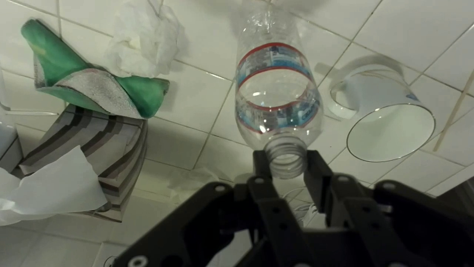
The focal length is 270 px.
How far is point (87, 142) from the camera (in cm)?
36.0
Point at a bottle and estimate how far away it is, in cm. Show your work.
Position in the image: (276, 118)
Endpoints: (235, 89), (317, 89)
Apparent span = 317 - 235 = 82 px
Real span: about 6.0 cm
Depth = focal length * real span / apparent span = 270 * 6.0 / 82 = 19.8 cm
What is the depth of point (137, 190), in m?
0.593
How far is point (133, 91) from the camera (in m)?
0.383
